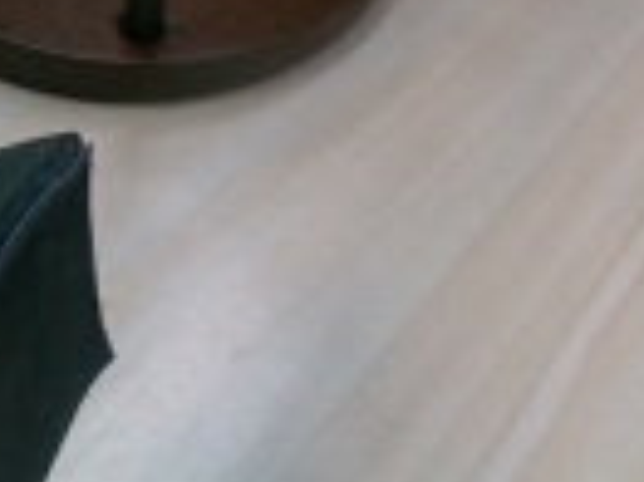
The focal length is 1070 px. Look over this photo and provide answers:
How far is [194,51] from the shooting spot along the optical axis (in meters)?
0.185

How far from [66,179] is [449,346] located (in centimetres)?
9.4

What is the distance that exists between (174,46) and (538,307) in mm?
77

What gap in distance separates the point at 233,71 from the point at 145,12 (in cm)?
2.0

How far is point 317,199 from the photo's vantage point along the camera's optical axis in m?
0.186

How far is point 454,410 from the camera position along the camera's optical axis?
0.554 feet

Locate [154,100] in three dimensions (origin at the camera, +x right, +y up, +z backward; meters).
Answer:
(-0.030, 0.025, -0.191)

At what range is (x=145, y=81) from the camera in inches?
7.28

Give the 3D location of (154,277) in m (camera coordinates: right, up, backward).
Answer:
(-0.026, -0.006, -0.173)

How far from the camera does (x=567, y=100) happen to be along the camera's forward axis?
20.8 cm

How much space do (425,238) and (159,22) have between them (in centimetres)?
5.9

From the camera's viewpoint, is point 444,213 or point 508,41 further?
point 508,41

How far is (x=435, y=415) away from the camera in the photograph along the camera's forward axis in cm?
16.8

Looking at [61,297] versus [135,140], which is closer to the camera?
[61,297]

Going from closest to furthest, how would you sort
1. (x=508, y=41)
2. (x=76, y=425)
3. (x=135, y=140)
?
(x=76, y=425), (x=135, y=140), (x=508, y=41)

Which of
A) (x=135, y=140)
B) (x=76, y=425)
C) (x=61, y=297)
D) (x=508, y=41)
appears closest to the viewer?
(x=61, y=297)

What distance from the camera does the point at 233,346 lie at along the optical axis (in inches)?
6.64

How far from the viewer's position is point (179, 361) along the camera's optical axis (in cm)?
16.6

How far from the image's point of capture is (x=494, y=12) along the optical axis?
0.218m

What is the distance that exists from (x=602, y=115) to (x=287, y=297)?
0.077 meters

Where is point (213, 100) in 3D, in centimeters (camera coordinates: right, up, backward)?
(-2.0, 2.6, -19.4)

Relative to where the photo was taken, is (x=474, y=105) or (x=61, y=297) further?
(x=474, y=105)

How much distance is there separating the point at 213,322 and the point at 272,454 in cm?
2.3
